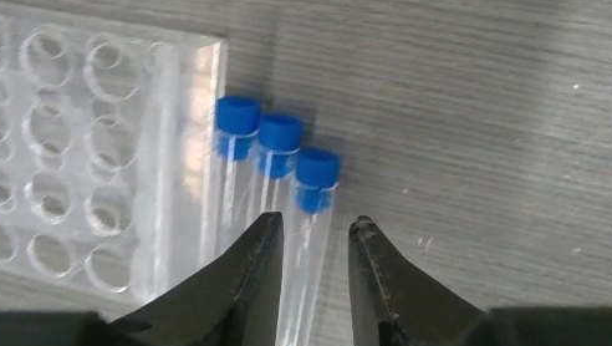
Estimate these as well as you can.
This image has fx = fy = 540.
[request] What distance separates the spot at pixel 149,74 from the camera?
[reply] 0.168 m.
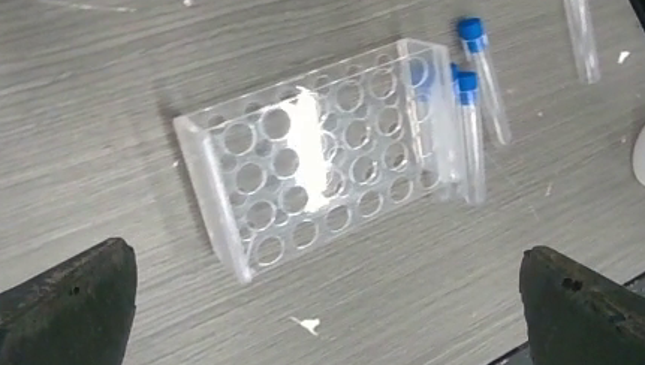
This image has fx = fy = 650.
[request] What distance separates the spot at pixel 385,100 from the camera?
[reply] 0.343 m.
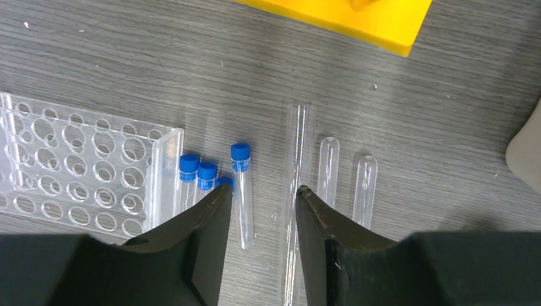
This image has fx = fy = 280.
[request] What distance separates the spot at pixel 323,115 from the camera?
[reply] 0.178 m.
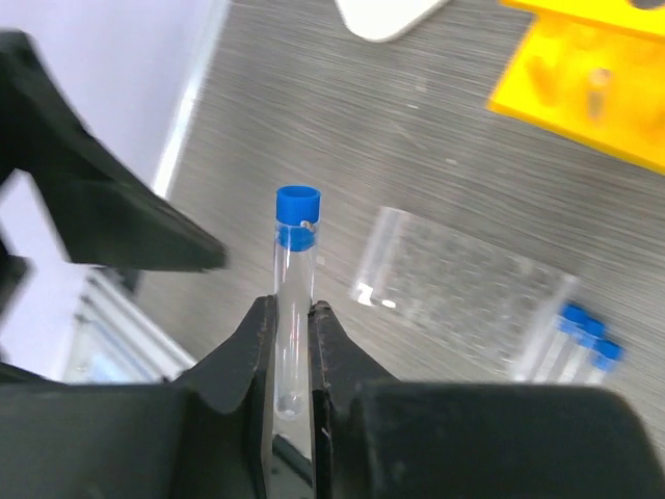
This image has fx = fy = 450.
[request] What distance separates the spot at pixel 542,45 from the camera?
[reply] 0.302 m.
